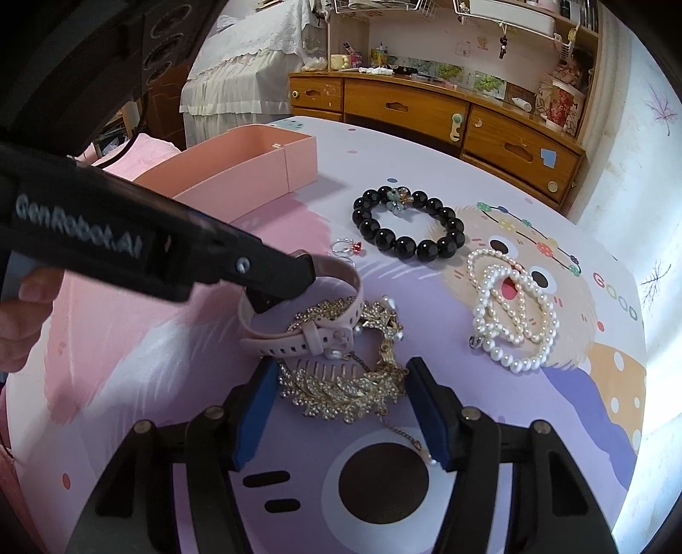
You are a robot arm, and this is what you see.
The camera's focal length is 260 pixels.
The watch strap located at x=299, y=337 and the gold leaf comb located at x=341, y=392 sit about 3.1 cm from each other.
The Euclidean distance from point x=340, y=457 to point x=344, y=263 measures 10.2 cm.
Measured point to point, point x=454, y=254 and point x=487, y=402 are 10.4 cm apart.
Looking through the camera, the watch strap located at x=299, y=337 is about 11.5 cm away.
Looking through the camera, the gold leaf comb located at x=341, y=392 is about 10.9 cm away.
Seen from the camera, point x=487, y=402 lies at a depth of 11.4 cm.
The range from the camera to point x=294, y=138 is 23.2 cm.
